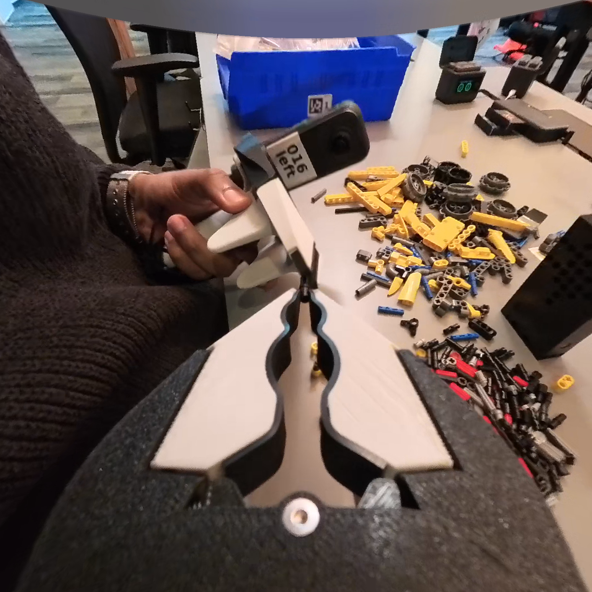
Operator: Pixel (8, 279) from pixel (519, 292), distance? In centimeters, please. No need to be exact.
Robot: 35
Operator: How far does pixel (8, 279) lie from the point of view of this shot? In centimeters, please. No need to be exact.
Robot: 16
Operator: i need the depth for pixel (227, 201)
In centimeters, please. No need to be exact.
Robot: 21
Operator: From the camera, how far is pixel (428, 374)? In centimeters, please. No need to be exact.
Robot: 8
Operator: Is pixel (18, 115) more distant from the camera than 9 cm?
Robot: Yep.
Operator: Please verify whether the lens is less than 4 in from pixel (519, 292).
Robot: Nope.
